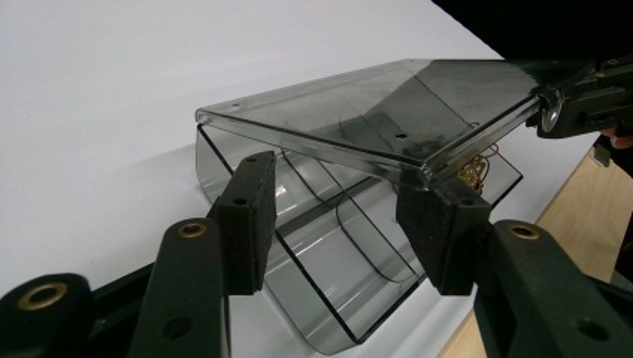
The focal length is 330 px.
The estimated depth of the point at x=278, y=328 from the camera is 15.8cm.
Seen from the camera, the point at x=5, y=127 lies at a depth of 17.2cm.
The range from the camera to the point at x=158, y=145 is 19.7cm.
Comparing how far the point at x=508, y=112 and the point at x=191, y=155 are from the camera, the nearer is the point at x=508, y=112.
